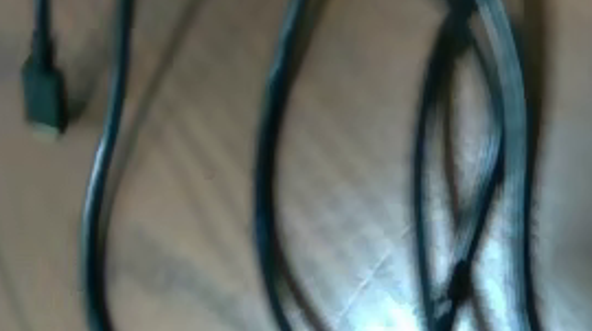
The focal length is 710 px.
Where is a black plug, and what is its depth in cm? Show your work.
Position in the image: (44, 84)
Edge pixels: (44, 38), (44, 132)
Span in pixels = 132 - 38 = 94 px
Real span ≈ 2.8 cm
Depth = focal length · real span / span in pixels = 710 · 2.8 / 94 = 21.1 cm
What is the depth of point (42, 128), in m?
0.209
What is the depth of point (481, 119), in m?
0.152
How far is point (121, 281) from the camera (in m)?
0.201
